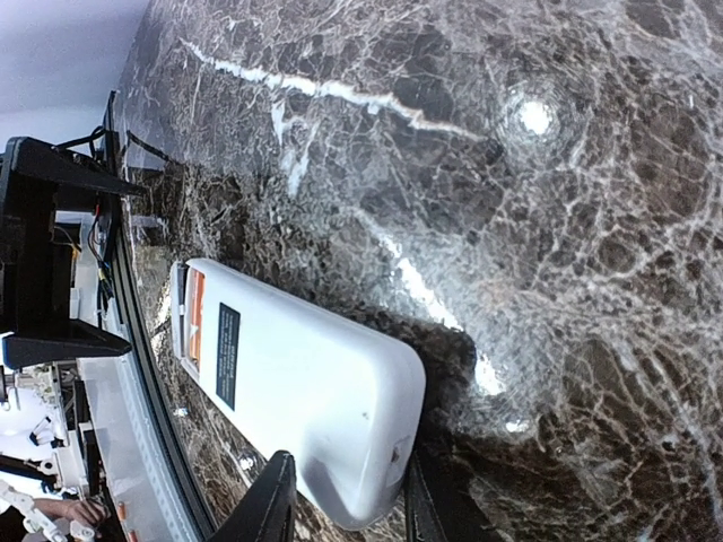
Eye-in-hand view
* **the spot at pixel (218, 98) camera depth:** 18 cm
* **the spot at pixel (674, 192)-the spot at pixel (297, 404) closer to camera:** the spot at pixel (674, 192)
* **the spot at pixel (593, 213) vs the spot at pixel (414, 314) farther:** the spot at pixel (414, 314)
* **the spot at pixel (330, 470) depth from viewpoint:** 9 cm
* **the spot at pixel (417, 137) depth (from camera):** 10 cm
